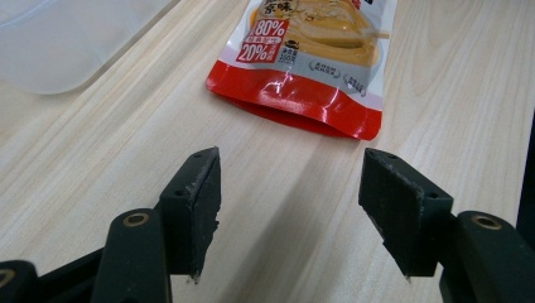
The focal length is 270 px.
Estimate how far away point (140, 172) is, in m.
0.13
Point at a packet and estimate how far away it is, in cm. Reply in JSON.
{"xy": [298, 71], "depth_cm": 13.4}
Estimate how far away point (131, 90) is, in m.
0.15
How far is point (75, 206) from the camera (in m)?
0.12
